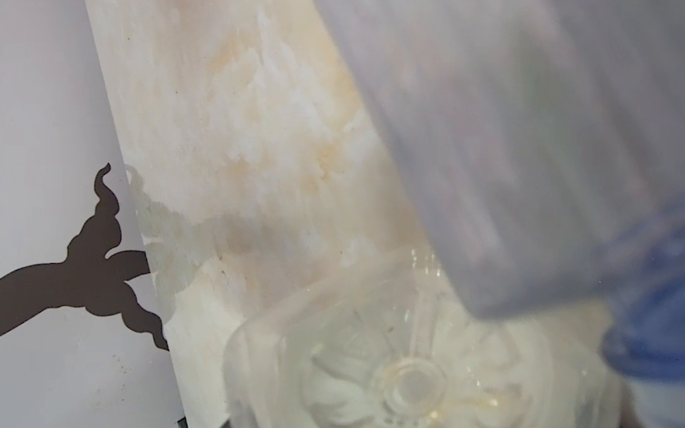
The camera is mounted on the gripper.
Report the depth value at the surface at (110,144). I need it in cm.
59.7
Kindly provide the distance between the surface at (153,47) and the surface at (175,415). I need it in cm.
49.4
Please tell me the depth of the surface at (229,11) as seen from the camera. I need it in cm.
20.2
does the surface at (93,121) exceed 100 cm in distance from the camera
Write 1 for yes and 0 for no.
0
